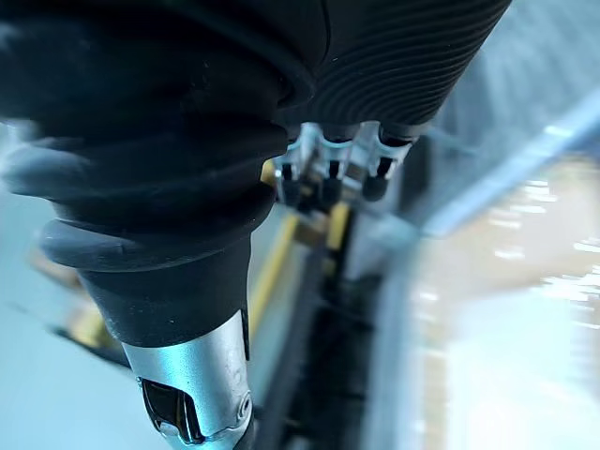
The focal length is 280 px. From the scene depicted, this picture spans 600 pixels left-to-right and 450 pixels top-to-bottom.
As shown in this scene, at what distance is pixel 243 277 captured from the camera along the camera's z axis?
0.078 meters

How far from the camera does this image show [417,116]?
4.06 inches

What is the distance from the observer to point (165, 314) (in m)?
0.067

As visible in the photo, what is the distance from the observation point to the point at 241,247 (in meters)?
0.071

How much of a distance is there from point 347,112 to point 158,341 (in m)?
0.091

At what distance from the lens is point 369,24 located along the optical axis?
0.209 ft

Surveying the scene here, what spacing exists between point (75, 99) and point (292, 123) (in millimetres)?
74

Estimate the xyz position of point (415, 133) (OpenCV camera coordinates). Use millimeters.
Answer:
(53, -44, 122)

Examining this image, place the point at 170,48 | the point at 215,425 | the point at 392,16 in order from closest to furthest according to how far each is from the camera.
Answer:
the point at 170,48
the point at 392,16
the point at 215,425

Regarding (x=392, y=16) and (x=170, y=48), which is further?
(x=392, y=16)

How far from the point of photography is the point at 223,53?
0.047m

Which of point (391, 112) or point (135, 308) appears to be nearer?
point (135, 308)

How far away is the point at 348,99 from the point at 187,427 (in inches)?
4.40

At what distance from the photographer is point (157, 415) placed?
8.1 centimetres

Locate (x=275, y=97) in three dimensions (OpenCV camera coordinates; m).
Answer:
(-0.004, -0.030, 0.062)

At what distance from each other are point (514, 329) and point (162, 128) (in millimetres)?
184

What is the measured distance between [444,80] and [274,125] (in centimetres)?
5.6

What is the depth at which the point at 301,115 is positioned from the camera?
9.9 cm

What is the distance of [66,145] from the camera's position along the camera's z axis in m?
0.045

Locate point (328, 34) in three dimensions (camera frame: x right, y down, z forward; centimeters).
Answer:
(0.8, -4.4, 6.1)

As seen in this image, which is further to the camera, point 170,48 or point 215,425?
point 215,425

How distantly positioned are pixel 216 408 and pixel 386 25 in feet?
0.365

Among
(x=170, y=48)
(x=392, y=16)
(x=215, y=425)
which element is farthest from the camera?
(x=215, y=425)
